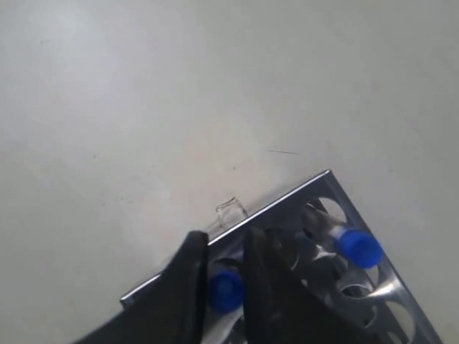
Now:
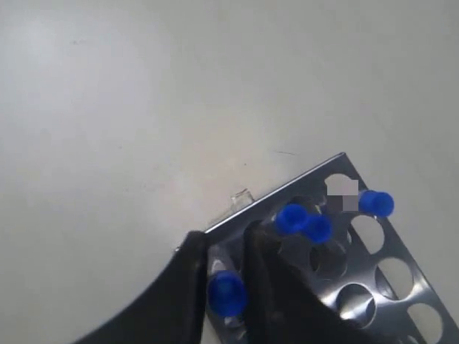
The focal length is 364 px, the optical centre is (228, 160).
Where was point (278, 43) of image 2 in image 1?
[274, 19]
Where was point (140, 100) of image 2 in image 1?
[114, 101]
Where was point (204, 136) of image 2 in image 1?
[187, 138]
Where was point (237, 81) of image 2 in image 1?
[224, 70]
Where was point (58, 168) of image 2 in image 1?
[28, 182]
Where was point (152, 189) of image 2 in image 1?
[130, 202]
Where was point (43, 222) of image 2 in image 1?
[15, 242]
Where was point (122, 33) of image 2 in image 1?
[92, 24]
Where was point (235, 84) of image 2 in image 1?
[223, 74]
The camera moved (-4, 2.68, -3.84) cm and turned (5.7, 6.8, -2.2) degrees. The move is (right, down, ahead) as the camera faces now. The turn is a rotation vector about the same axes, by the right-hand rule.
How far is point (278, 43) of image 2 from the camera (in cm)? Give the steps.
Same point in image 1: (274, 19)
Lens distortion: small
Without the rotation = (274, 19) rotated by (-5.7, -6.8, 2.2) degrees = (234, 61)
Disparity in x = 234 - 278 = -44 px
Pixels from centre = 234 - 228 = 6 px
Depth = (focal length * move right - pixels from centre * move ahead) / disparity = (364 * (-4) - 6 * (-3.84)) / (-44) = (-1456 - (-23.04)) / (-44) = -1432.96 / (-44) = 32.6 cm
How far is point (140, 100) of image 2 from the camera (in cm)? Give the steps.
Same point in image 1: (114, 101)
Lens distortion: small
Without the rotation = (114, 101) rotated by (-5.7, -6.8, 2.2) degrees = (68, 131)
Disparity in x = 68 - 140 = -72 px
Pixels from centre = 68 - 228 = -160 px
Depth = (focal length * move right - pixels from centre * move ahead) / disparity = (364 * (-4) - (-160) * (-3.84)) / (-72) = (-1456 - 614.4) / (-72) = -2070.4 / (-72) = 28.8 cm
